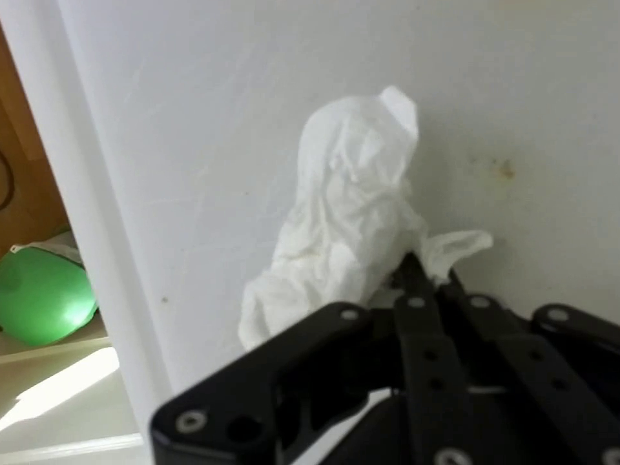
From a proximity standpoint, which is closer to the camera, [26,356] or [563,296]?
[563,296]

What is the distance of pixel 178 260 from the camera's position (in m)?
0.18

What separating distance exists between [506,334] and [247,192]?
0.329 feet

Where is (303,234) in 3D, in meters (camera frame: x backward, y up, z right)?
(-0.157, -0.001, -0.002)

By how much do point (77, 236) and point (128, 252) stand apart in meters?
0.02

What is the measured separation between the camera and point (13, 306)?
112.5cm

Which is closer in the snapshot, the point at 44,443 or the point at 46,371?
the point at 44,443

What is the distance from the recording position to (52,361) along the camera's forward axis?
3.894ft

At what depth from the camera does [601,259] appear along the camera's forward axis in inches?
6.56

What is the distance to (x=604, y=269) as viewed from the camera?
0.551ft

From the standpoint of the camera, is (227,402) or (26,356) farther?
(26,356)

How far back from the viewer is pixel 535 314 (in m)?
0.12

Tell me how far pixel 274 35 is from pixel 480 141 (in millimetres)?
75

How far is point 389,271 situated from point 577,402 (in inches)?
3.08

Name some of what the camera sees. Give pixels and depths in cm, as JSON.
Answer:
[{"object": "white board", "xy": [173, 161], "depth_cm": 16.9}, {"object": "crumpled white paper towel", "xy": [347, 212], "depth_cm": 14.8}]

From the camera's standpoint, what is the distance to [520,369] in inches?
3.60

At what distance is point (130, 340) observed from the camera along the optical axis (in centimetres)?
20.1

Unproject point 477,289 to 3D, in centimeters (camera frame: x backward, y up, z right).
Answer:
(-17.6, -2.2, 6.3)
